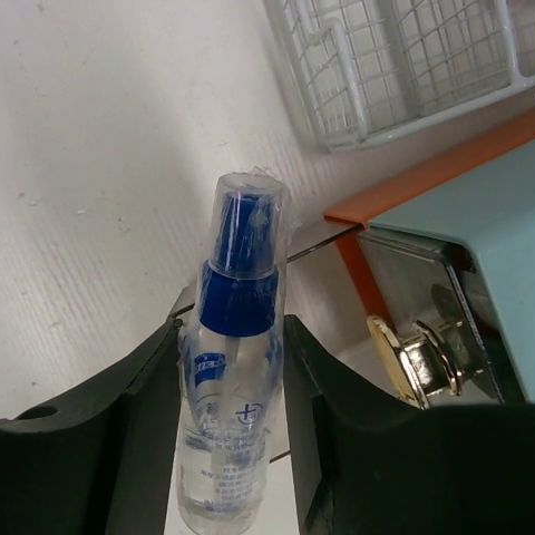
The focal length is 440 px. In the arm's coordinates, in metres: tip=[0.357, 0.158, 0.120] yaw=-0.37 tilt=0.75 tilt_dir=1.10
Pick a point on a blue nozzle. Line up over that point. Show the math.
Blue nozzle: pixel (235, 331)
Spot straight below the gripper: (234, 327)
Error right in the image ~ -0.001 m
Error up in the image ~ 0.006 m
Image right, in the arm's axes = (cos(yaw), sin(yaw)) = (cos(-0.37), sin(-0.37)) = (0.932, -0.362)
Image up, in the arm's axes = (-sin(yaw), cos(yaw)) = (0.362, 0.932)
Move = error right * image right + error up * image up = -0.001 * (0.932, -0.362) + 0.006 * (0.362, 0.932) = (0.001, 0.006) m
Goal = tip + move = (0.357, 0.158) + (0.001, 0.006) = (0.358, 0.164) m
Distance to move = sqrt(0.001**2 + 0.006**2) = 0.006 m
Lined up before moving (within 0.02 m)? 0.006 < 0.02, so yes
